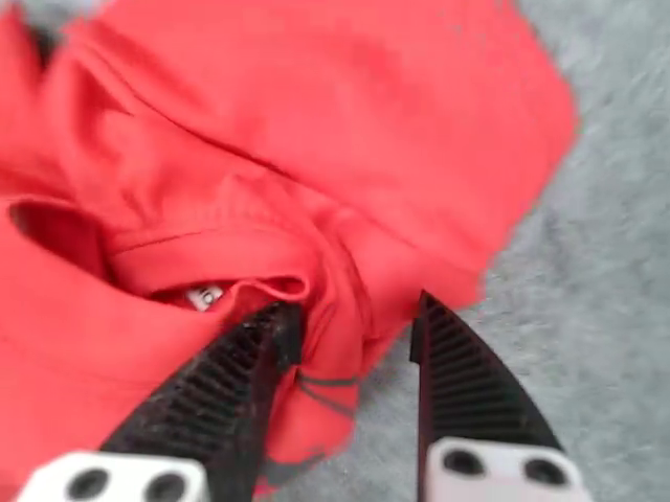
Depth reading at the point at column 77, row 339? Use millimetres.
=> 107 mm
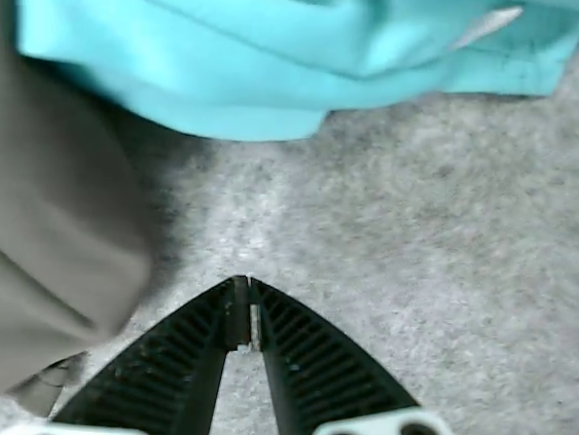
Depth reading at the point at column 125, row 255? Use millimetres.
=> 123 mm
